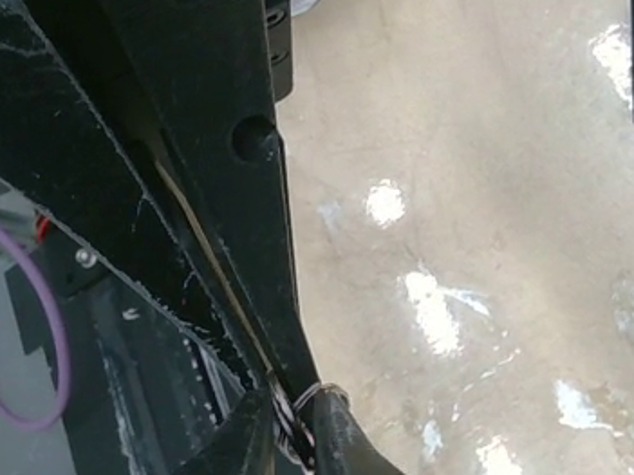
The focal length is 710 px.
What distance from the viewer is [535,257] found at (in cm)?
33.7

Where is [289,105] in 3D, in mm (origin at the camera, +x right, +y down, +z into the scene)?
(-16, -75, 422)

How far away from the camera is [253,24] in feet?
0.347

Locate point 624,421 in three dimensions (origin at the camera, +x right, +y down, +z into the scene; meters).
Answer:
(0.133, 0.080, 0.303)

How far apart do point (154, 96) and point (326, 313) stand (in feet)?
0.929

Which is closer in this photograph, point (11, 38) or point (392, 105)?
point (11, 38)

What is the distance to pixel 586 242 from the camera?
0.327m

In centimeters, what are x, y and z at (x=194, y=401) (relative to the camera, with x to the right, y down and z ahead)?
(-7.2, 9.6, 40.6)

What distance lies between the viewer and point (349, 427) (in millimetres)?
114

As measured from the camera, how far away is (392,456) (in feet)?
1.140

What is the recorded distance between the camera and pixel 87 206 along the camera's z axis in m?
0.117

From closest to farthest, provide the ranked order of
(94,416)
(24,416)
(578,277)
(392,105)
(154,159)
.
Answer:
(154,159), (578,277), (392,105), (94,416), (24,416)

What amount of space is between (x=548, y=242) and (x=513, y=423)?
0.281 ft

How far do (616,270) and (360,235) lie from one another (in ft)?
0.422

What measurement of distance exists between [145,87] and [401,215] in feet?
0.910

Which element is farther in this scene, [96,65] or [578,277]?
[578,277]

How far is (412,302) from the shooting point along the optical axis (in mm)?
361

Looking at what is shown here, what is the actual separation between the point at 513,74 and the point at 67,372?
308mm

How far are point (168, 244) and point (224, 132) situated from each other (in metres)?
0.023

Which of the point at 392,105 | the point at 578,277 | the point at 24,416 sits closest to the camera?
the point at 578,277

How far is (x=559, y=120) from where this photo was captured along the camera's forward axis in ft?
1.135

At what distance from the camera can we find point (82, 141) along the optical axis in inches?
4.24
